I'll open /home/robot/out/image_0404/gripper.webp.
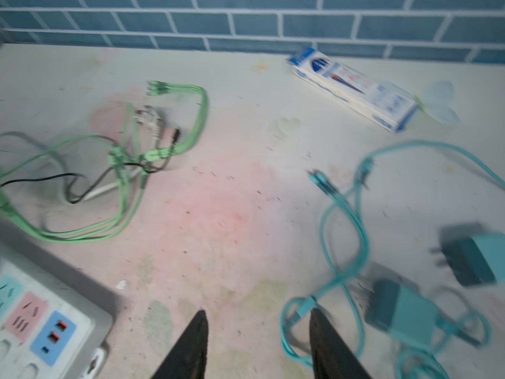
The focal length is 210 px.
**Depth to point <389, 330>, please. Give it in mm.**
175 mm.

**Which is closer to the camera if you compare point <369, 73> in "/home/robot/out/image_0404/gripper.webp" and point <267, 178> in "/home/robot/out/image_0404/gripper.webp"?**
Point <267, 178> in "/home/robot/out/image_0404/gripper.webp" is nearer the lens.

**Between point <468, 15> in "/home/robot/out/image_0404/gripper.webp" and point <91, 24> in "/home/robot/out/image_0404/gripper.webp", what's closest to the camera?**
point <468, 15> in "/home/robot/out/image_0404/gripper.webp"

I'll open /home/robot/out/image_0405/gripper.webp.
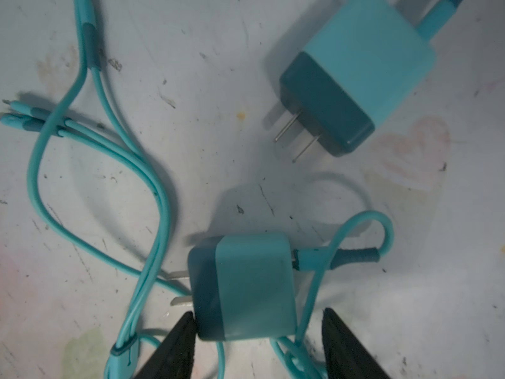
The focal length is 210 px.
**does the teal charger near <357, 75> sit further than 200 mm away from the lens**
no

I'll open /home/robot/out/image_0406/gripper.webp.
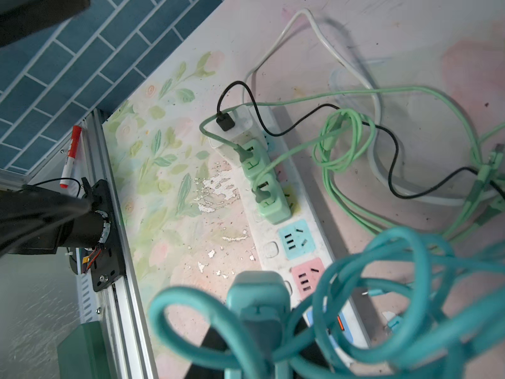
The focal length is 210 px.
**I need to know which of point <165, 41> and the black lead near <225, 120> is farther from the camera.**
Point <165, 41>.

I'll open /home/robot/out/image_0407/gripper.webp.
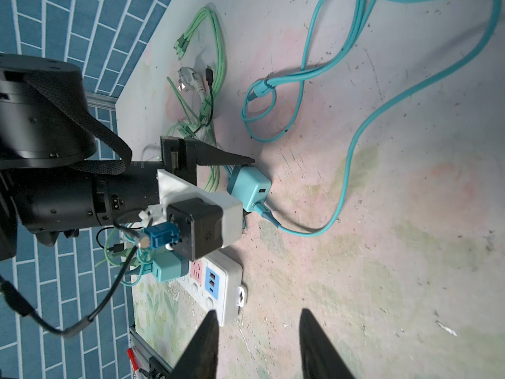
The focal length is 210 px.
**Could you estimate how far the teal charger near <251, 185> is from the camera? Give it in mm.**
The depth is 240 mm.

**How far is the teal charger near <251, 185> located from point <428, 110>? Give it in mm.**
That's roughly 161 mm.

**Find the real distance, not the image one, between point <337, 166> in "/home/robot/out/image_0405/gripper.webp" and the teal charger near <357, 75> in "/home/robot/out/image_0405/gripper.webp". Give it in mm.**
~41 mm

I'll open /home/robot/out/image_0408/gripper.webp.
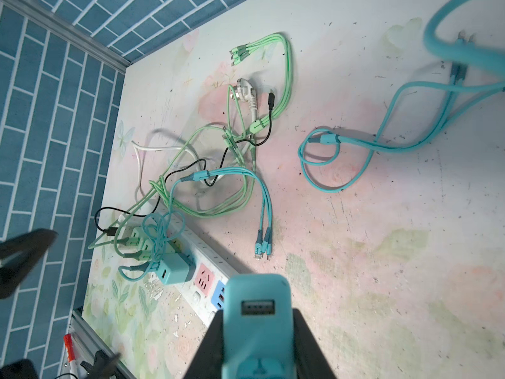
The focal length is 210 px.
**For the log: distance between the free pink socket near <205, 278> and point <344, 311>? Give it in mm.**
Just about 191 mm.

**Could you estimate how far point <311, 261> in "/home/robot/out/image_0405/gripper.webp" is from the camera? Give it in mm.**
96 mm or so.

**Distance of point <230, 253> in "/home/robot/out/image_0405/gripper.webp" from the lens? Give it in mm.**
It's about 91 mm away.

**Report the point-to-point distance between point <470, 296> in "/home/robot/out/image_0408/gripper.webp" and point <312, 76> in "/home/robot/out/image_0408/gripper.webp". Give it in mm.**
Around 284 mm, point to point.

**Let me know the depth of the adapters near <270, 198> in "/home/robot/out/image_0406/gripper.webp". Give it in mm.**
Estimated at 207 mm.

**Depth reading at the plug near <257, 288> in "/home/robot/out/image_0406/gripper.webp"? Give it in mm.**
Depth: 81 mm.

